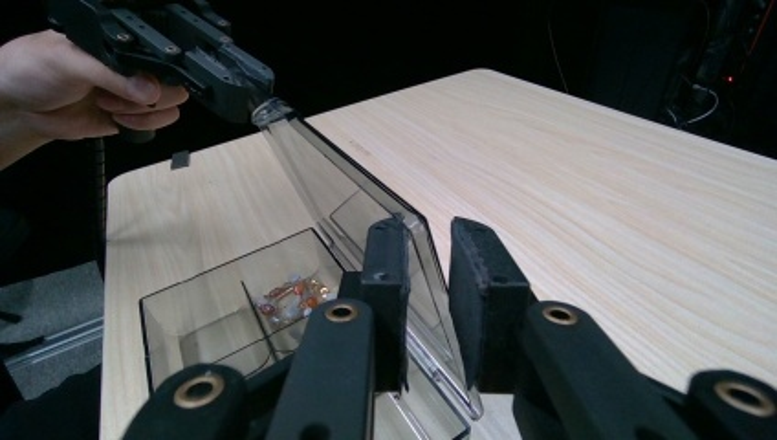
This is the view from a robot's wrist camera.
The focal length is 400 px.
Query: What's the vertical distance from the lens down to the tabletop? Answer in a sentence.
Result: The camera is at 22.3cm.
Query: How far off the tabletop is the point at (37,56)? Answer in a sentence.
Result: Its height is 17.9cm.
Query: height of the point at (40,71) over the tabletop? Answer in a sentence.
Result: Its height is 17.1cm.
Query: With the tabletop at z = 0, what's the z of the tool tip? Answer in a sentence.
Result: The drop is 15.0cm.
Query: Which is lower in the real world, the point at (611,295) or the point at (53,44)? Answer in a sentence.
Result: The point at (611,295) is lower.
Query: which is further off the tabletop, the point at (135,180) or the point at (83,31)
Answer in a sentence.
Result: The point at (83,31) is higher.
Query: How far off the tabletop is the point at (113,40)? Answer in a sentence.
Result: It's 18.8cm up.
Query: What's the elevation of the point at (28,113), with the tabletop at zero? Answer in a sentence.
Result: Its height is 14.3cm.
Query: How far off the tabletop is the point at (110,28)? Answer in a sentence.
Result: It's 19.2cm up.
